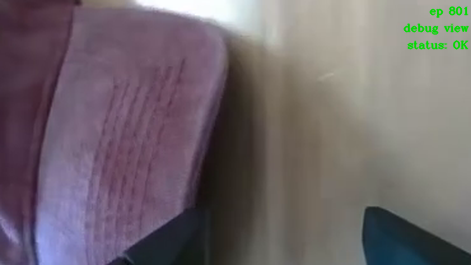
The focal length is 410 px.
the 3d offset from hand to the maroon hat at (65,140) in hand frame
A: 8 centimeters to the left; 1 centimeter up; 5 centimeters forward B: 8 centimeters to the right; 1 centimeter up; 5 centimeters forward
A
